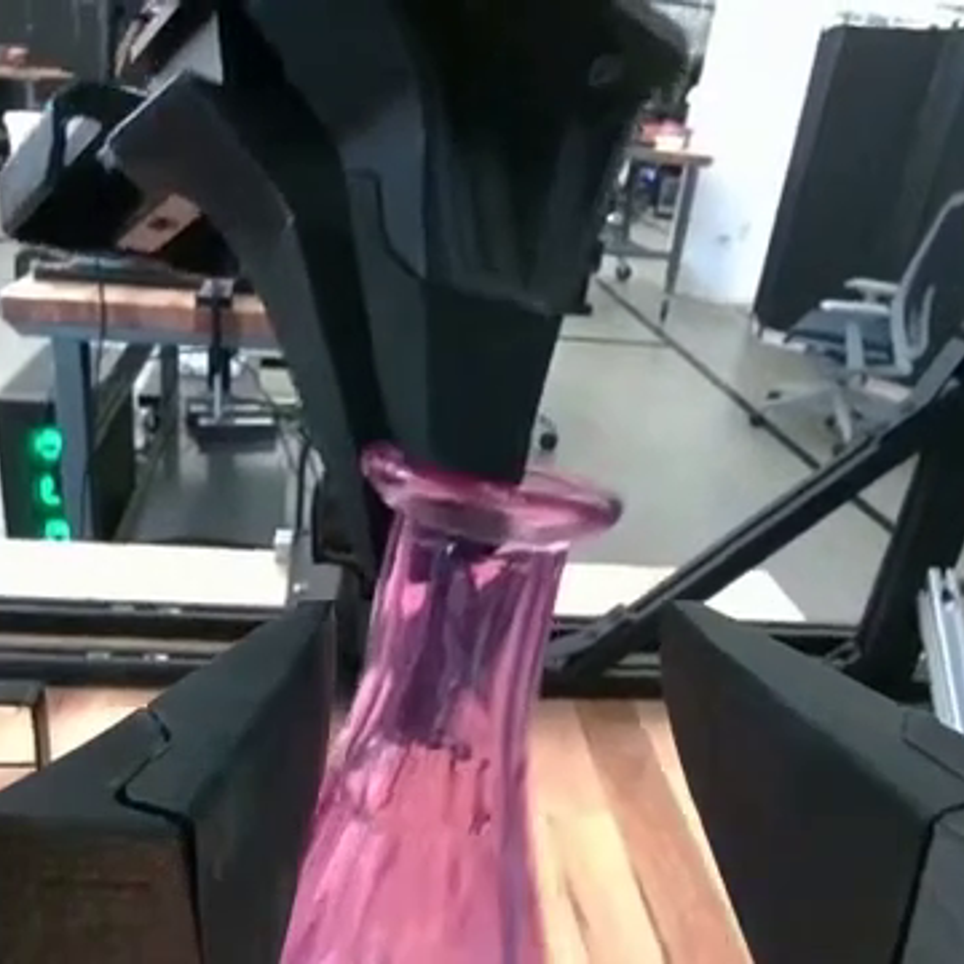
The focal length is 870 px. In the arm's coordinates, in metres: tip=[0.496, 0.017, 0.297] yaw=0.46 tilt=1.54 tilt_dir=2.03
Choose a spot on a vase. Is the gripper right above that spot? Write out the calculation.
Vase: pixel (416, 893)
Spot straight below the gripper: (511, 640)
Offset right in the image ≈ -0.010 m
Offset up in the image ≈ -0.013 m
Image right, in the arm's axes = (cos(yaw), sin(yaw)) = (cos(0.46), sin(0.46)) = (0.896, 0.444)
Image up, in the arm's axes = (-sin(yaw), cos(yaw)) = (-0.444, 0.896)
Move = offset right × image right + offset up × image up = -0.010 × (0.896, 0.444) + (-0.013) × (-0.444, 0.896) = (-0.003, -0.016) m
New position = tip + move = (0.496, 0.017) + (-0.003, -0.016) = (0.493, 0.001) m
Length of the move = √((-0.003)² + (-0.016)²) = 0.016 m
Lined up (within 0.02 m)? 0.016 < 0.02, so yes
